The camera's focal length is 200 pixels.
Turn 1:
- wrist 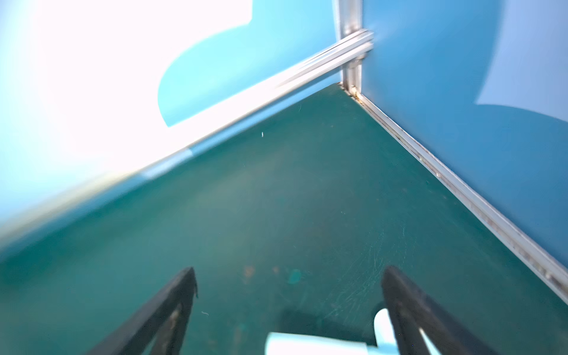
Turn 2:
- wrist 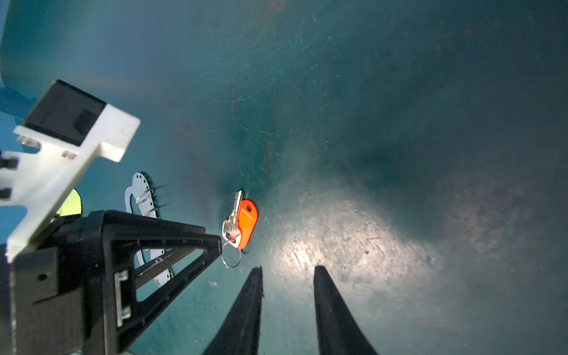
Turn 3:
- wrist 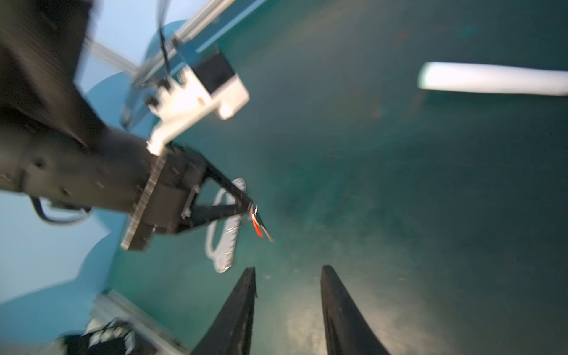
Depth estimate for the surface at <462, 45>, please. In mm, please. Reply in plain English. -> About 219 mm.
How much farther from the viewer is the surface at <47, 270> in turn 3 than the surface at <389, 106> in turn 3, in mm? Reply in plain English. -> My estimate is 301 mm.
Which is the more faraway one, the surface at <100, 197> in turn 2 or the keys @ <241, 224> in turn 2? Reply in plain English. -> The surface at <100, 197> in turn 2 is farther.
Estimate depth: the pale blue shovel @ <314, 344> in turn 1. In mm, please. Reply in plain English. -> Roughly 204 mm.
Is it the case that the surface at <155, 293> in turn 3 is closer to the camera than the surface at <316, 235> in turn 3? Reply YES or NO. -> NO
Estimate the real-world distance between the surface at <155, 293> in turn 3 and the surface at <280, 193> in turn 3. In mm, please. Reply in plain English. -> Approximately 378 mm.
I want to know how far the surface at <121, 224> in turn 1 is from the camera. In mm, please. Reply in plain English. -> Depth: 424 mm.
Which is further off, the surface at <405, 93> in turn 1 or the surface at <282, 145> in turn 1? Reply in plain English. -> The surface at <282, 145> in turn 1, by depth.
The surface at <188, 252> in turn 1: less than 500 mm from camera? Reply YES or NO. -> YES
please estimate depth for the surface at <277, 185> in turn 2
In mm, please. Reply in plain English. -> Maybe 165 mm.
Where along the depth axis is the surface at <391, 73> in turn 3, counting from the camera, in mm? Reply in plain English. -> 258 mm, roughly.
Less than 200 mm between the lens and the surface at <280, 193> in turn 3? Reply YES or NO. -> NO
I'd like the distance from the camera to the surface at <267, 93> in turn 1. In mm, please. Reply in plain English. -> Around 389 mm.
